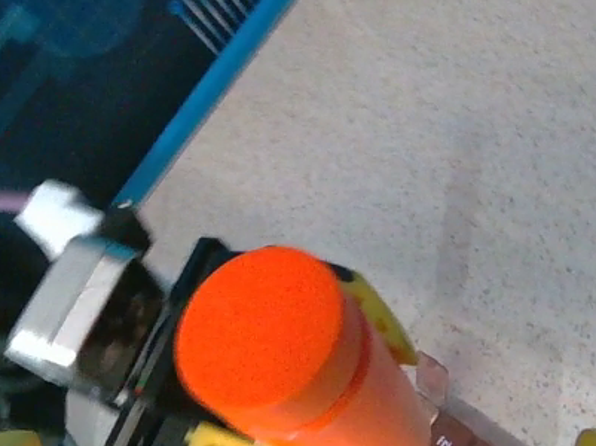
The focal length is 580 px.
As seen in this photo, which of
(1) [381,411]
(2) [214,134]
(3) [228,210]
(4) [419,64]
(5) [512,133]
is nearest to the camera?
(1) [381,411]

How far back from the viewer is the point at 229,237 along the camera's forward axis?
0.65m

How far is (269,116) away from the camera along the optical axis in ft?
2.34

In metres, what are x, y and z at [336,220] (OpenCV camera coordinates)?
(0.038, -0.002, 0.579)

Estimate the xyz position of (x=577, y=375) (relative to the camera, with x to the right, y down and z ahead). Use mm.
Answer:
(194, 106, 398)

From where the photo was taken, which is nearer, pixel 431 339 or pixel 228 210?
pixel 431 339

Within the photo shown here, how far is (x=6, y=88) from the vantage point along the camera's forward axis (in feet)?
2.24

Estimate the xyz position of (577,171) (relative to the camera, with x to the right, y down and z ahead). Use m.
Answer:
(0.227, -0.042, 0.473)

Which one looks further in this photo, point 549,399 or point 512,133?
point 512,133

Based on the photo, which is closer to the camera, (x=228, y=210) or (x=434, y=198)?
(x=434, y=198)

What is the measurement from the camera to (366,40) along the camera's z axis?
0.69 metres

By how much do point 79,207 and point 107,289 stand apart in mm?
41

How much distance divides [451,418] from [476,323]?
83 mm

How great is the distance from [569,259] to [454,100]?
0.683ft

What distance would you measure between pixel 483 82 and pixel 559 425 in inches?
12.86

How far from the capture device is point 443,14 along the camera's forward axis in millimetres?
643

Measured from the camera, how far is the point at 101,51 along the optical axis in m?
0.74

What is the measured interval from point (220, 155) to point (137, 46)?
0.637 feet

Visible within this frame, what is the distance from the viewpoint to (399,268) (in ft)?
1.69

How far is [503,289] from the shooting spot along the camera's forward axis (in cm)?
45.6

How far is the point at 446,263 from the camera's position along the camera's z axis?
0.49 meters

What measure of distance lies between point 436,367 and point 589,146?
0.23 m

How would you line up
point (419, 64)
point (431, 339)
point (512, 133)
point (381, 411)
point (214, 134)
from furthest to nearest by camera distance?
point (214, 134)
point (419, 64)
point (512, 133)
point (431, 339)
point (381, 411)
